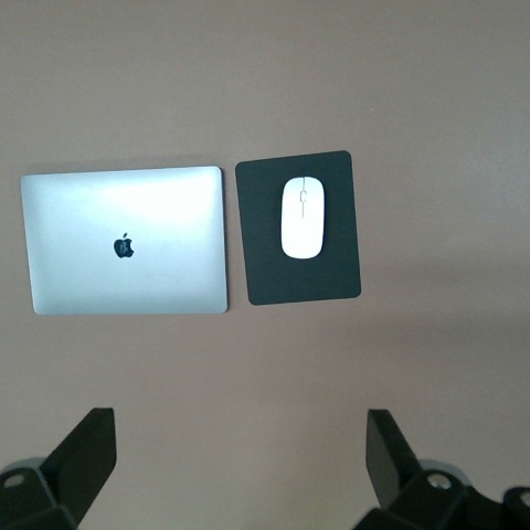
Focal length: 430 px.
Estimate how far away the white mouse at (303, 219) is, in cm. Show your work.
Physical size ≈ 11.3 cm
Edges: (303, 177), (303, 258)
Size in pixels = 258 - 177 = 81 px
Depth = focal length × physical size / size in pixels = 430 × 11.3 / 81 = 60.0 cm
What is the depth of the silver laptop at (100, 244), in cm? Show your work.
Physical size ≈ 30.0 cm
Edges: (28, 248), (223, 239)
Size in pixels = √((223 - 28)² + (248 - 239)²) = 195 px
Depth = focal length × physical size / size in pixels = 430 × 30.0 / 195 = 66.2 cm
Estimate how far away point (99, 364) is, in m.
0.663
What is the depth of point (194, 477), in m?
0.675
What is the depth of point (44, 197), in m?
0.632
